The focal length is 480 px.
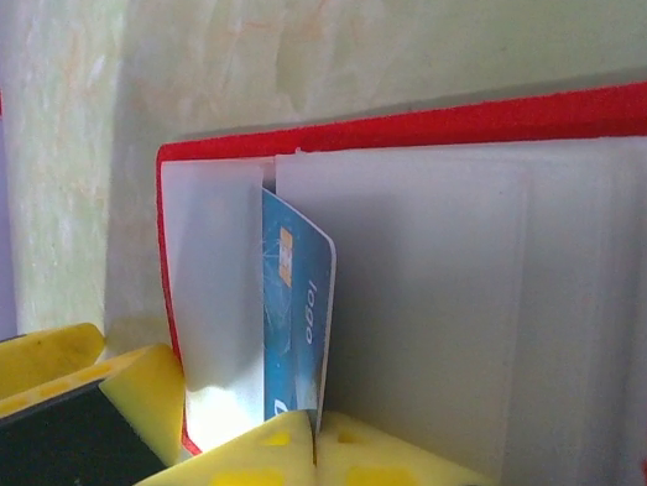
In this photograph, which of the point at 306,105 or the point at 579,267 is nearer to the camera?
the point at 579,267

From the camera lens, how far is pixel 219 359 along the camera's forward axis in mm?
143

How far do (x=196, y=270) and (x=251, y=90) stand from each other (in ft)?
0.189

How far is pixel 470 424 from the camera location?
0.076 meters

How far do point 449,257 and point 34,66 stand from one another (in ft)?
1.170

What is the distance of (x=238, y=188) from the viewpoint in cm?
12.6

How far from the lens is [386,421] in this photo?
9.0cm

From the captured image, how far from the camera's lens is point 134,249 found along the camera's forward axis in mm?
200

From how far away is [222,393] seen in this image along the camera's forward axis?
0.144 m

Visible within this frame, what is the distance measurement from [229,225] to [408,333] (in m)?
0.065

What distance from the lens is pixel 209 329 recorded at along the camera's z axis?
146mm

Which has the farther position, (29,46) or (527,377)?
(29,46)

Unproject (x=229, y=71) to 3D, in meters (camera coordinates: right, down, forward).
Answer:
(-0.027, -0.048, 0.135)

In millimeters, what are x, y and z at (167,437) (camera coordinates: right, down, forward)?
(-46, 58, 140)

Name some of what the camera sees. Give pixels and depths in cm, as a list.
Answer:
- blue credit card (299,323): 9.9 cm

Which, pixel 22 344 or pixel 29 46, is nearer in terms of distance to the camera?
pixel 22 344

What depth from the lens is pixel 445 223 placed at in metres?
0.077
